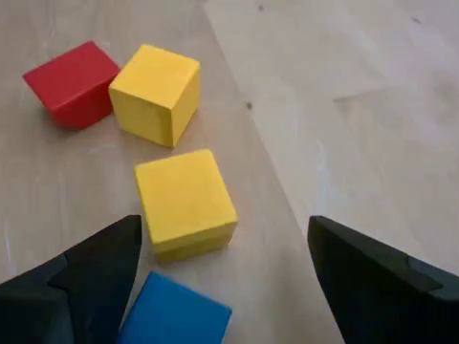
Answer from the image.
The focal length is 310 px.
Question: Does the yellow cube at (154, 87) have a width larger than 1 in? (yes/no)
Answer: yes

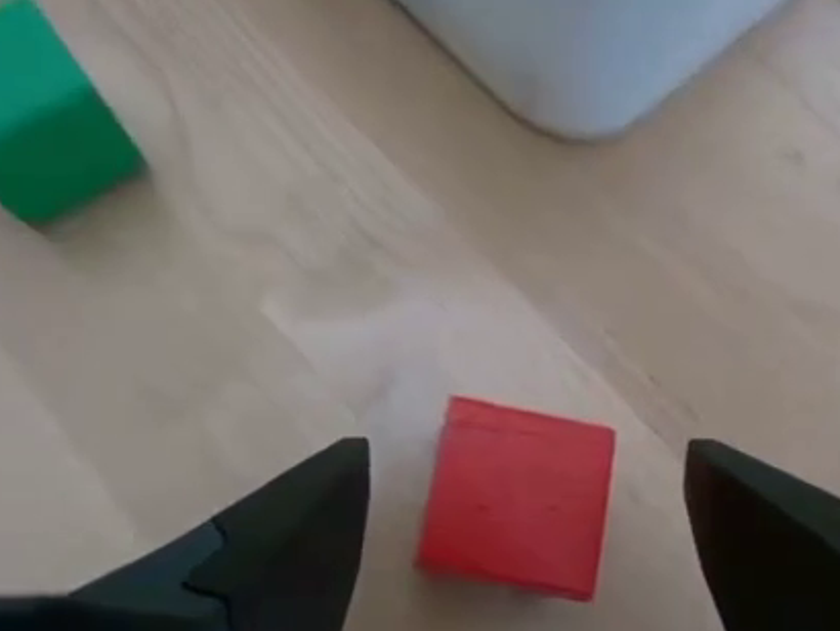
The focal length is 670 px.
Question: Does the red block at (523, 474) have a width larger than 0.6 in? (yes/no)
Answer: yes

